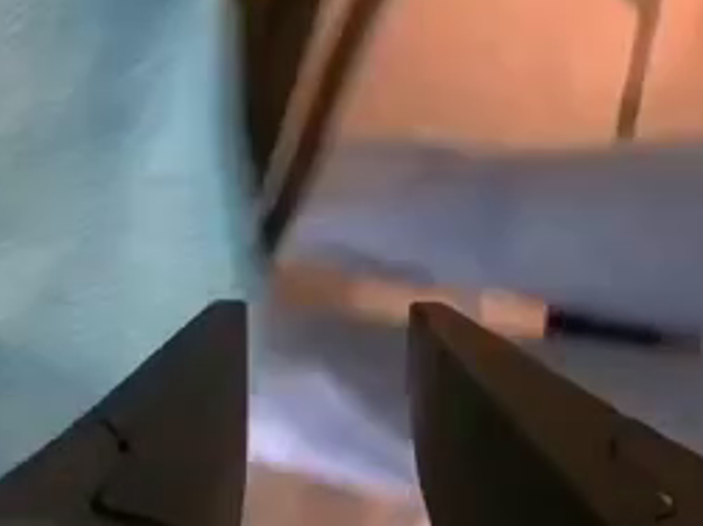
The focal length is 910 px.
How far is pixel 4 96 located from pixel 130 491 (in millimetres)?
90

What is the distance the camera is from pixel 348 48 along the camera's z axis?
0.611 feet

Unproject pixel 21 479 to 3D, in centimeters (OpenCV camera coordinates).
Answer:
(-2.3, 1.5, 6.3)

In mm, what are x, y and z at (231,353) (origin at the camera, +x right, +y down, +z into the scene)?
(-12, 9, 89)

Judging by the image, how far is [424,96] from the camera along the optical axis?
148.3 centimetres

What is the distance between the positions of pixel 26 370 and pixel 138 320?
2.3 centimetres

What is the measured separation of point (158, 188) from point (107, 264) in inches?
0.64

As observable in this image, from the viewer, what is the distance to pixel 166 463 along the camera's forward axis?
0.218ft

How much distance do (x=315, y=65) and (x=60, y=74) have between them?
57 mm

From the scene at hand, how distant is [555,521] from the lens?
0.07m

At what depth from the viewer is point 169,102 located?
0.15 metres

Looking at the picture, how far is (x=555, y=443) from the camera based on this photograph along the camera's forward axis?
0.241 ft

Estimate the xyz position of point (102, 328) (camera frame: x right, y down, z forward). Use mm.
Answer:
(-41, 11, 147)

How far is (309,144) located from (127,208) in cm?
4.4

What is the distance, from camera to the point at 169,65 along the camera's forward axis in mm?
154

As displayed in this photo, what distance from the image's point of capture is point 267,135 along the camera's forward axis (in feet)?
0.56

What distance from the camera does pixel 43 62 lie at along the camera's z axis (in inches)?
5.40
